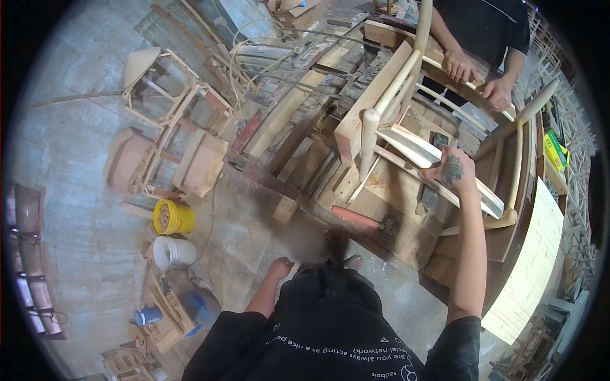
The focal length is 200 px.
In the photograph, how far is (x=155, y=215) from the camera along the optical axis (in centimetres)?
140.1

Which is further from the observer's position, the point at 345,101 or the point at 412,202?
the point at 412,202

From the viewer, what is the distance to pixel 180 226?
155.1 cm

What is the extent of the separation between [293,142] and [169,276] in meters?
1.667

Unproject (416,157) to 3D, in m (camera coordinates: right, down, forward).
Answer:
(0.250, -0.094, 0.381)

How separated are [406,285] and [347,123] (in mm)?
1248

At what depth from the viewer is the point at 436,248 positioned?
697 millimetres

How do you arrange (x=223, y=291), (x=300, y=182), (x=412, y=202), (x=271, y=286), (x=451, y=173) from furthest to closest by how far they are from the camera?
1. (x=223, y=291)
2. (x=300, y=182)
3. (x=412, y=202)
4. (x=271, y=286)
5. (x=451, y=173)

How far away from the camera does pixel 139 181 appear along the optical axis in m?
1.270

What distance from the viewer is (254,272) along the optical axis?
4.841 ft

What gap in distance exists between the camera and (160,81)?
107.8 centimetres

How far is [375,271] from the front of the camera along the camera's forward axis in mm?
1263

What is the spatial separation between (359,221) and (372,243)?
113mm

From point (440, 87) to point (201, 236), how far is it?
2.221 meters

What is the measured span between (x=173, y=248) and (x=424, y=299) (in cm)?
202.7

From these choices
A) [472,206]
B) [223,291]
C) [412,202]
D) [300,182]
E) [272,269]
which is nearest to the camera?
[472,206]

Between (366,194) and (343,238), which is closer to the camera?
(366,194)

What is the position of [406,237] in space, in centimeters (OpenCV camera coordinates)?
(43.9, 16.6, 75.6)

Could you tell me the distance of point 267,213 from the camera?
1.568 meters

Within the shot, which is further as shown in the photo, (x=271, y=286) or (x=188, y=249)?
(x=188, y=249)

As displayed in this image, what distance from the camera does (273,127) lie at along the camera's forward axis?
0.605m

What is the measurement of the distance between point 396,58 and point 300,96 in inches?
13.64

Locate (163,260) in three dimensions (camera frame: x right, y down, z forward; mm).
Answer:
(-1299, 560, 1380)
